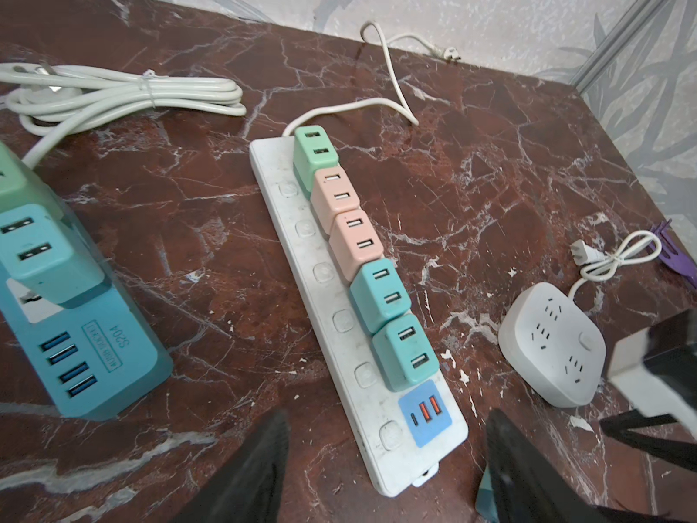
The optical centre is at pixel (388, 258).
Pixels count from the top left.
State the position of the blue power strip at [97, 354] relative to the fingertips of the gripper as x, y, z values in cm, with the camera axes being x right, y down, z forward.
(-17.5, 0.3, 8.3)
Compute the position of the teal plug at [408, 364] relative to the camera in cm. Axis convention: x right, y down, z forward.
(1.3, 6.2, 18.8)
